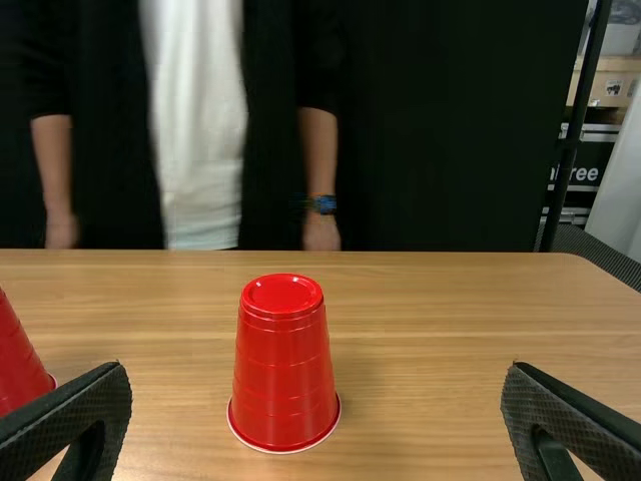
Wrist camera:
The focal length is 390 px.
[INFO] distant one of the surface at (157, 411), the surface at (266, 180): surface at (266, 180)
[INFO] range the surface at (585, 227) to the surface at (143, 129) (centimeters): 245.3
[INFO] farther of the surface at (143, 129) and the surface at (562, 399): surface at (143, 129)
